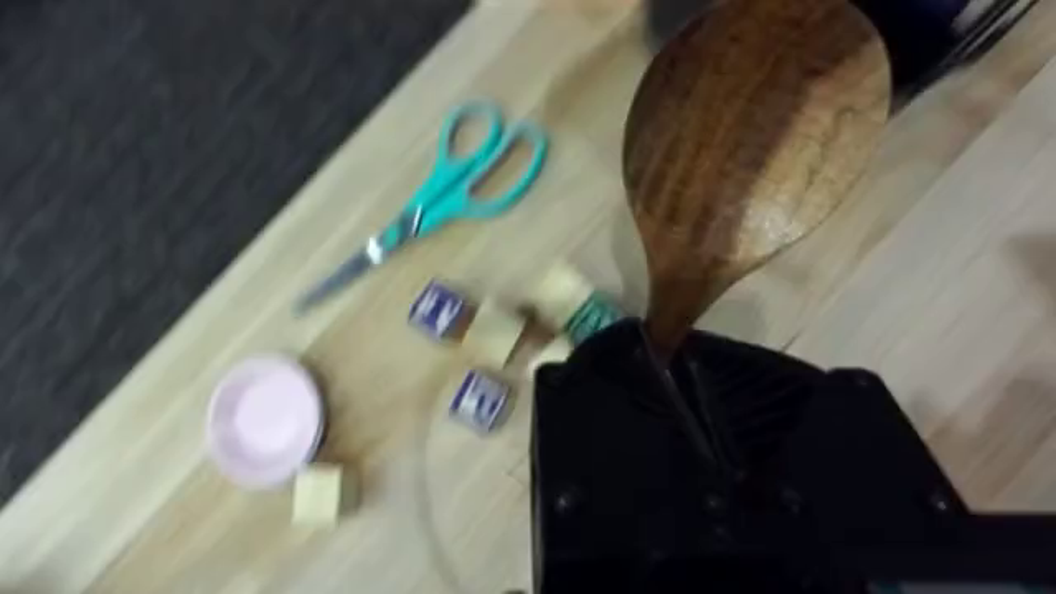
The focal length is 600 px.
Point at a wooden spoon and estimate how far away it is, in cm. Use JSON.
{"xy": [756, 117], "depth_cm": 17.0}
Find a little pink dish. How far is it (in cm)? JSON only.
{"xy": [266, 406], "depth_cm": 40.8}
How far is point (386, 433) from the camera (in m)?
0.399
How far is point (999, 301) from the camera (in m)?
0.355
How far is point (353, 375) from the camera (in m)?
0.411
